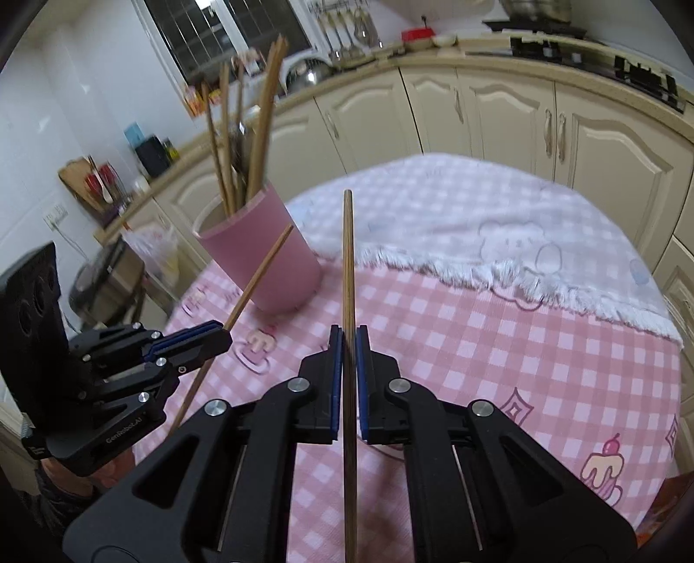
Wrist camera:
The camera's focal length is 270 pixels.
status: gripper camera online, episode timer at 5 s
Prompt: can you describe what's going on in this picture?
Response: in a kitchen, two grippers are working over a table with a pink checkered cloth, each by a thin wooden stick, with a pink cup of chopsticks and utensils nearby.

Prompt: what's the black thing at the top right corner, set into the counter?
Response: it's a gas stove with a pot on it.

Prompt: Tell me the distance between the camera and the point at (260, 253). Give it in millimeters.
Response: 205 mm from the camera.

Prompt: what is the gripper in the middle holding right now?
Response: a wooden chopstick

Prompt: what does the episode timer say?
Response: 5 s

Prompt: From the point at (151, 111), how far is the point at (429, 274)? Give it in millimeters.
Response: Looks like 1801 mm.

